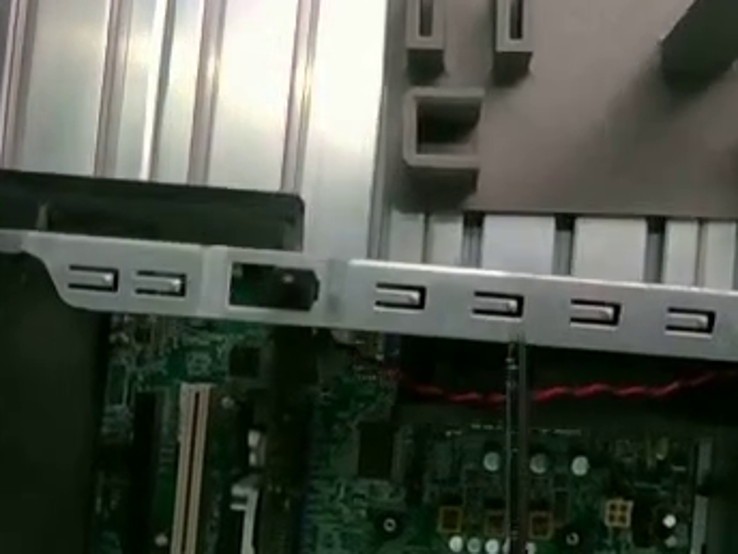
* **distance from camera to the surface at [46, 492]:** 30.1 centimeters
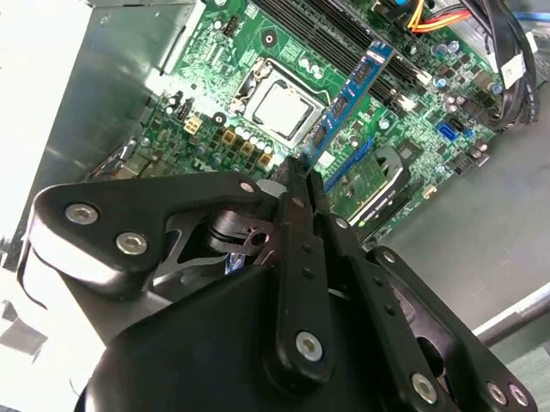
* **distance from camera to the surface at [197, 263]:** 10.9 centimeters
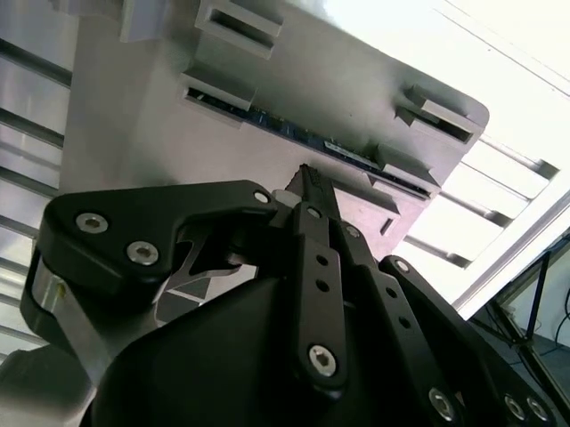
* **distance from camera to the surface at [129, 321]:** 7.4 centimeters
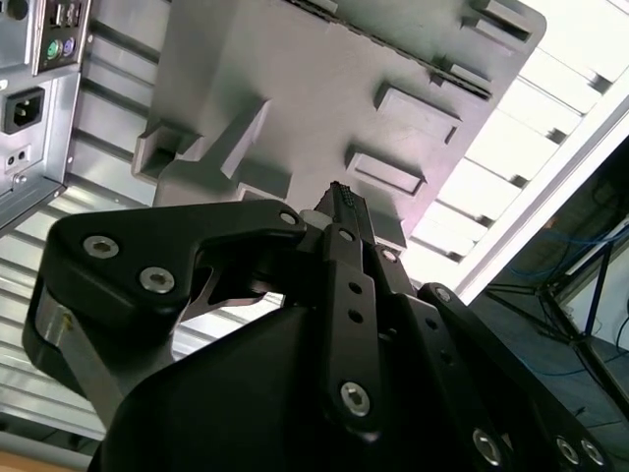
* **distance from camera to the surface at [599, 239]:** 120.5 centimeters
